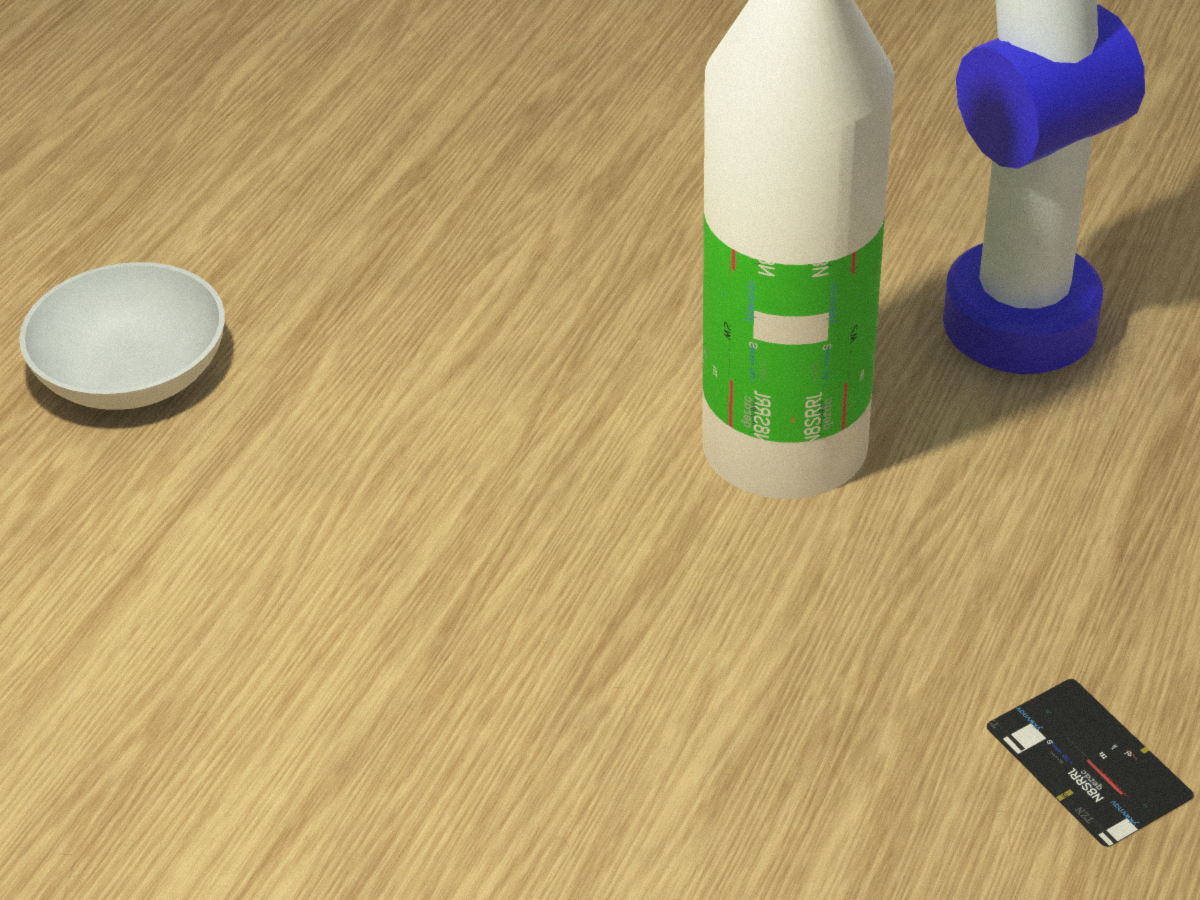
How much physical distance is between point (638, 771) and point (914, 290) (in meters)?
0.383

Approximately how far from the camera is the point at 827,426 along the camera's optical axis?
1193mm

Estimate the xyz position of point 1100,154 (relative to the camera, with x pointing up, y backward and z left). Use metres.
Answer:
(0.180, -1.435, -0.304)

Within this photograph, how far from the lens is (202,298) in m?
1.315

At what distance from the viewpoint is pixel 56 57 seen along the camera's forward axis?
5.055 feet

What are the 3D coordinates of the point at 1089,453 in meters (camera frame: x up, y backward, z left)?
(-0.002, -1.243, -0.258)

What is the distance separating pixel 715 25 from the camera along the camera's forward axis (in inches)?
60.98

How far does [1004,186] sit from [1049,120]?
0.221 ft

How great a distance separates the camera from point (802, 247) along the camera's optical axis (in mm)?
1110

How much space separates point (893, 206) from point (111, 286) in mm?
458

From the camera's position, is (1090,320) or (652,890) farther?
(1090,320)

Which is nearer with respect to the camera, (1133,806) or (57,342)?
(1133,806)

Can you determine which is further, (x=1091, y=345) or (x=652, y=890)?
(x=1091, y=345)

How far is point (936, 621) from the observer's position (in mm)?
1158

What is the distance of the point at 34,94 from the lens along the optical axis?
151.0 centimetres

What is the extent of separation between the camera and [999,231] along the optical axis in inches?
49.35

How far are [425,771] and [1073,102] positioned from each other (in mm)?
459
